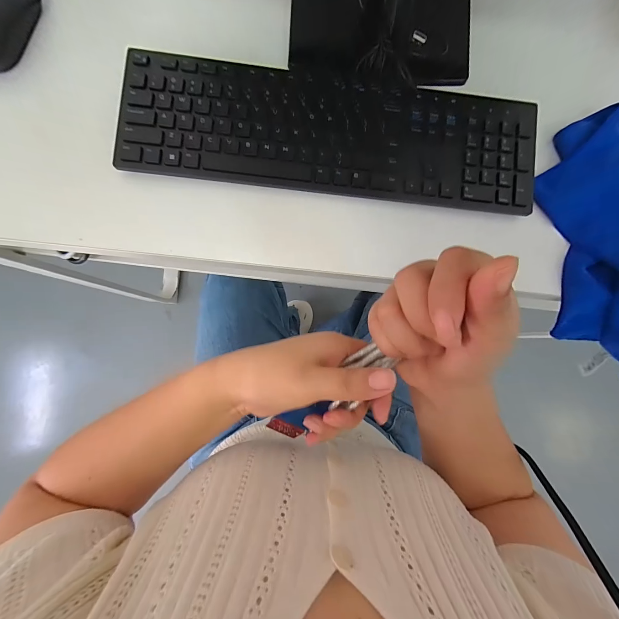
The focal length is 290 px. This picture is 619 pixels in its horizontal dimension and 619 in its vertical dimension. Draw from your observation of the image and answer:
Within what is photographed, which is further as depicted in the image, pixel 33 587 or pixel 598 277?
pixel 598 277

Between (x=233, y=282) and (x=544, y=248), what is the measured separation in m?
0.444

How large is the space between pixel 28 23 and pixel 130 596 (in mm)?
520

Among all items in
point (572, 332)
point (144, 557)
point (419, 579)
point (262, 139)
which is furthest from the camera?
point (572, 332)

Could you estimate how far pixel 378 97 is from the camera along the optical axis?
0.306m

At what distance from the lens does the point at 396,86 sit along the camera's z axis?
306 millimetres

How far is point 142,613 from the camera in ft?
0.486

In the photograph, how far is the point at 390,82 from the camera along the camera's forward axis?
0.305m

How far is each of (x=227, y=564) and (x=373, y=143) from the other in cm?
36.5

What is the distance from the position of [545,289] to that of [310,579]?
36.3cm

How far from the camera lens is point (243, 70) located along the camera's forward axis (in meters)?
0.298

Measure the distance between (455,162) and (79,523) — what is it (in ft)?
1.492

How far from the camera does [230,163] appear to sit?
0.294m

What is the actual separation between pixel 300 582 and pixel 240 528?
48 millimetres

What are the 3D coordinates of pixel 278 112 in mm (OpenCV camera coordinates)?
(-32, -203, 297)

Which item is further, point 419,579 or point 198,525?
point 198,525

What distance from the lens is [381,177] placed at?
0.989ft

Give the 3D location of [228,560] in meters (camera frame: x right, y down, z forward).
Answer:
(-0.046, 0.143, 0.165)

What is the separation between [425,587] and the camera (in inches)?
6.10

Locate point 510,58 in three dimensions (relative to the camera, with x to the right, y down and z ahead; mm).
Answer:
(255, -319, 366)

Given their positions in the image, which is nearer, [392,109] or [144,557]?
[144,557]

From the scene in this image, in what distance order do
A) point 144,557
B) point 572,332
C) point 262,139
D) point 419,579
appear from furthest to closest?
point 572,332 > point 262,139 > point 144,557 > point 419,579

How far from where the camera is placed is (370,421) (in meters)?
0.451
